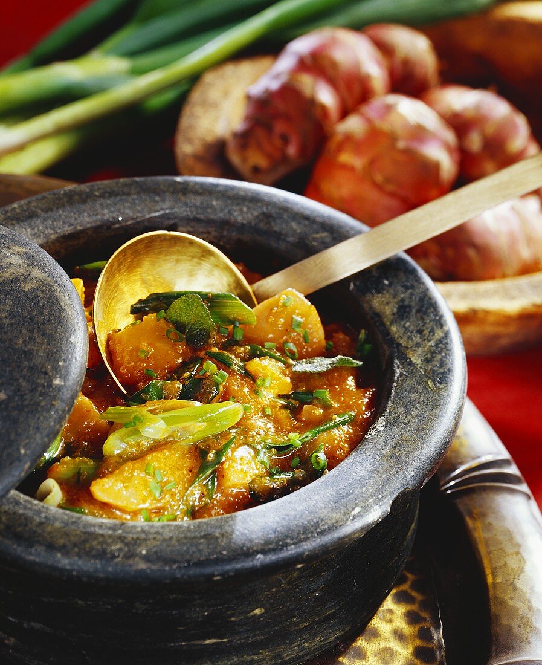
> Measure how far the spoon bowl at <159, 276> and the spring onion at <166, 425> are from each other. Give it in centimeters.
10.0 cm.
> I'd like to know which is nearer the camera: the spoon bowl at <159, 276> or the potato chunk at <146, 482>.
The potato chunk.
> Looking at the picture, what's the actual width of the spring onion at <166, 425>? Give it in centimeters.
1.5 cm.
